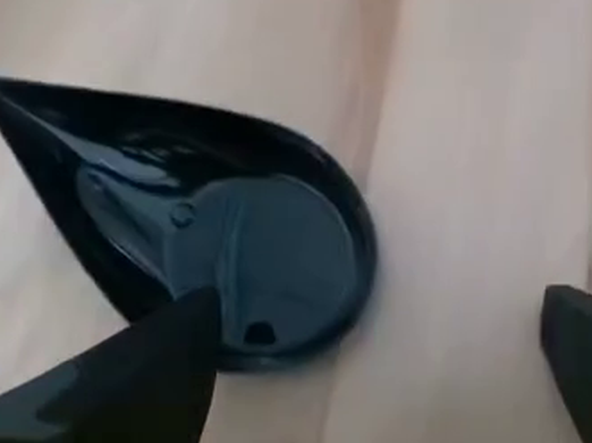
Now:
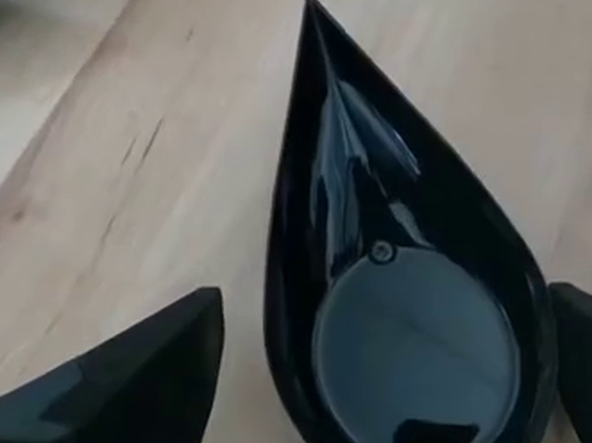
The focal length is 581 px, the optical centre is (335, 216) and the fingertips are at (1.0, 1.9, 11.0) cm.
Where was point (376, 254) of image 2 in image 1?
[176, 219]
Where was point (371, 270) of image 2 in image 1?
[182, 231]
